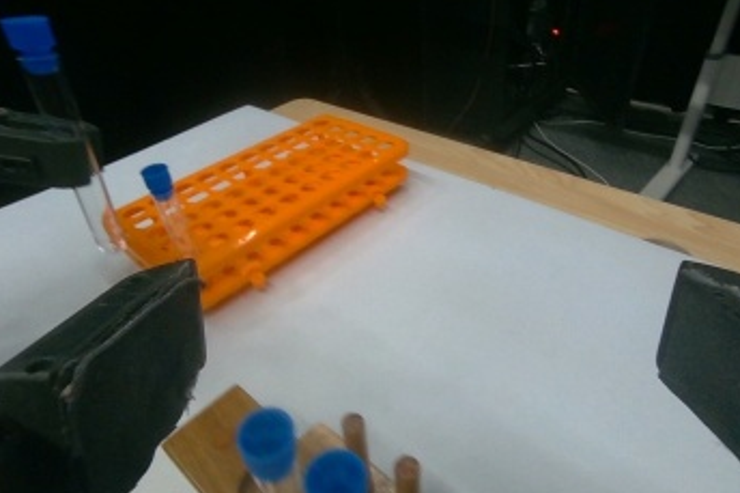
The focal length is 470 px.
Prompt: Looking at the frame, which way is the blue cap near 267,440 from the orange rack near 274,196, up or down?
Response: Down

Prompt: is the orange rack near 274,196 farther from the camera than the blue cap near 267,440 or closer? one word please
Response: Farther

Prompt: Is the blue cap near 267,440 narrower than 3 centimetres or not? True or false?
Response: True

